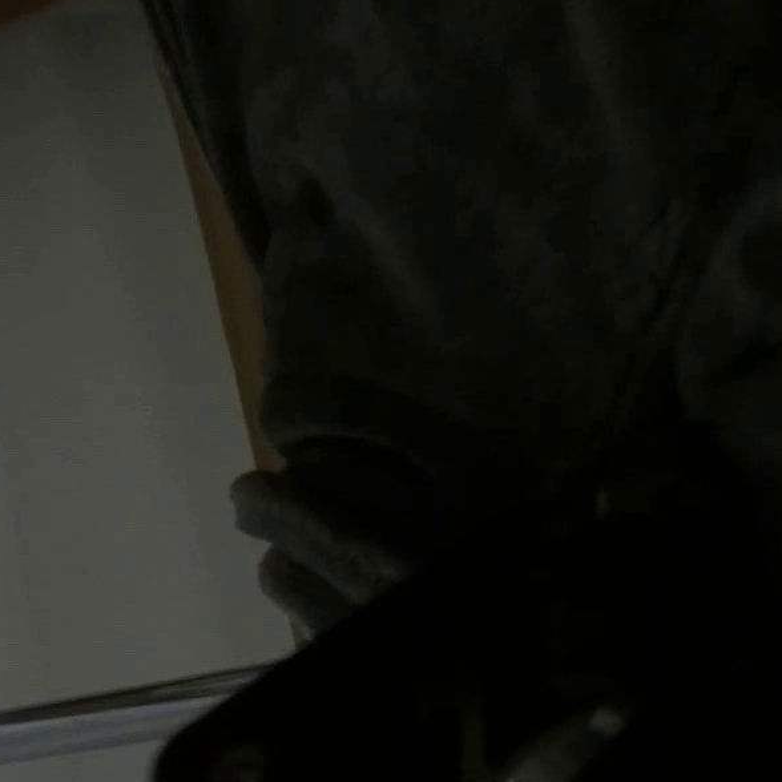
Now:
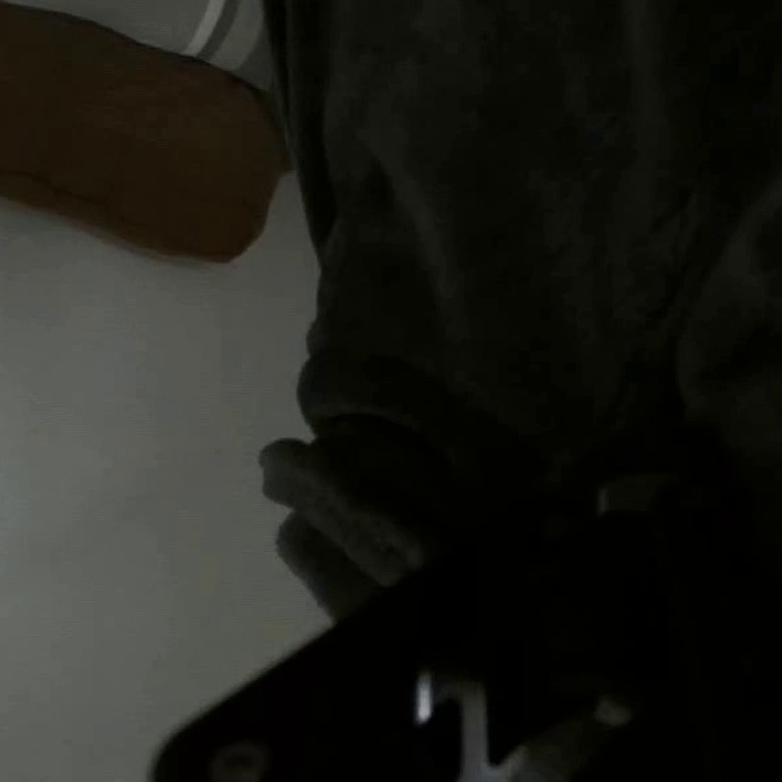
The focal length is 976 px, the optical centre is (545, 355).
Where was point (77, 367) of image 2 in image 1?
out of view
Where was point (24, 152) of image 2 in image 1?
out of view
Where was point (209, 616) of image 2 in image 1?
out of view
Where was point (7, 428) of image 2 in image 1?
out of view
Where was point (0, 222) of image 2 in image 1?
out of view
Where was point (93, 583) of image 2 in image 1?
out of view
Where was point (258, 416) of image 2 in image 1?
out of view
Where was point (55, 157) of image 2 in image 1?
out of view
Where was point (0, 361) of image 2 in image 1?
out of view
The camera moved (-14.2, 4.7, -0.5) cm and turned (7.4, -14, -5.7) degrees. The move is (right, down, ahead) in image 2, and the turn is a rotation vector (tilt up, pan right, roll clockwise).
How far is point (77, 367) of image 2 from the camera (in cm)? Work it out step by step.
In image 1: out of view, so can't triangulate
Estimated depth ≈ 173.9 cm
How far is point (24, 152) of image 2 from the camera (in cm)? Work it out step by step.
In image 1: out of view, so can't triangulate
Estimated depth ≈ 153.4 cm
